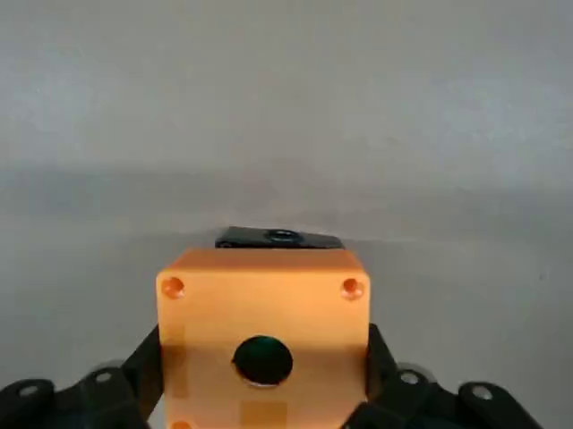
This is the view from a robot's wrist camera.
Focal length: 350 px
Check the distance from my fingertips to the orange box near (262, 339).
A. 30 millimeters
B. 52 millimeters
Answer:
A.
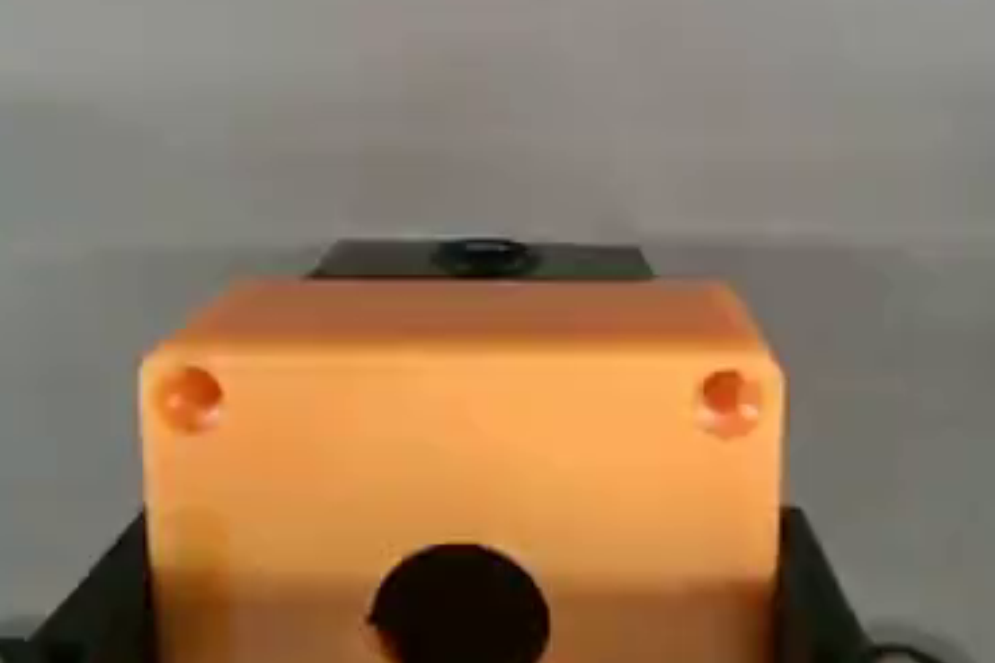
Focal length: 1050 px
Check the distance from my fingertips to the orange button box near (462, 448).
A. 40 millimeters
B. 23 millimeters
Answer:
A.
